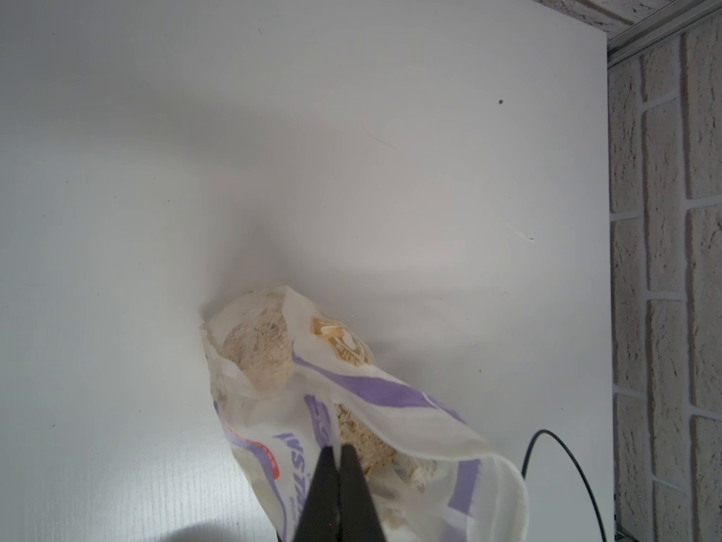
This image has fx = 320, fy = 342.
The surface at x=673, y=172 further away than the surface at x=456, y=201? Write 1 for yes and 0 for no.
1

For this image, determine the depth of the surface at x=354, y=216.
31.2cm.

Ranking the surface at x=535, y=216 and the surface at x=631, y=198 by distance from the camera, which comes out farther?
The surface at x=631, y=198.

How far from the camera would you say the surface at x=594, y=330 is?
46.8cm.

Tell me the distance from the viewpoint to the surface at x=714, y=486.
44.8cm.

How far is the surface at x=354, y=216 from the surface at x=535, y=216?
25.7cm.

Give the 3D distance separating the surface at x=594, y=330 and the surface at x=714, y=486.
23.5cm.

